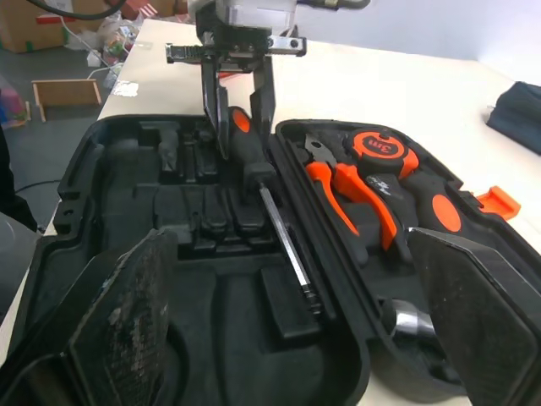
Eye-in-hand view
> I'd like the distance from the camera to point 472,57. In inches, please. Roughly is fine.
About 31in
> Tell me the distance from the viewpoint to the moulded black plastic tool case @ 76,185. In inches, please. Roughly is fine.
About 8in
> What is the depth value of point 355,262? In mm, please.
About 191mm
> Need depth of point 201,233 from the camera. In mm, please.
About 206mm
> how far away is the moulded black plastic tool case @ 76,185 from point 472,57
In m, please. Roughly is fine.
About 0.92m
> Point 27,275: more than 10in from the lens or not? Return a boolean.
False
